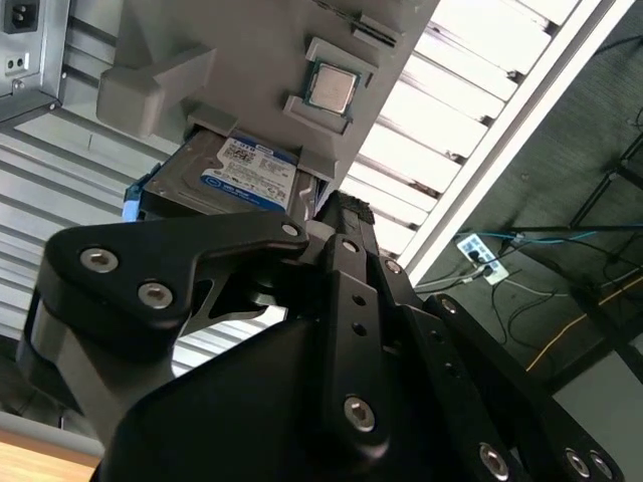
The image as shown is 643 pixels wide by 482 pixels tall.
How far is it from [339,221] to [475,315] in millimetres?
1570

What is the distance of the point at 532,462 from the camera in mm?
80

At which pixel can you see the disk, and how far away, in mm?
(237, 176), 276 mm

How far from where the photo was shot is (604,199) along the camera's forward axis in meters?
1.264

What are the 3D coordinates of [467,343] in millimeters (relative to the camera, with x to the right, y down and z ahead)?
(39, 28, 105)

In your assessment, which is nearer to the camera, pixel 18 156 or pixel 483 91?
pixel 483 91

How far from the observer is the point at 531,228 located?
129.5 cm

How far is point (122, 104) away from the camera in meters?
0.207

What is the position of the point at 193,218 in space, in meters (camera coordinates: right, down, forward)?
(-0.030, -0.005, 0.096)

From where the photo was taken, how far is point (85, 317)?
67 millimetres

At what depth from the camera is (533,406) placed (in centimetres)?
8.8

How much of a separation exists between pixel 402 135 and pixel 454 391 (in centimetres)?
30.9

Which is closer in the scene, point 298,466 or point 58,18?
point 298,466

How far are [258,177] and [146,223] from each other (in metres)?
0.208

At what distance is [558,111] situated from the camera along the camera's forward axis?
1.142 m

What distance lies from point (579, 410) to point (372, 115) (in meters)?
1.811

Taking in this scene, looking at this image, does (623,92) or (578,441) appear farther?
(623,92)

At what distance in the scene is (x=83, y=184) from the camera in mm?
396
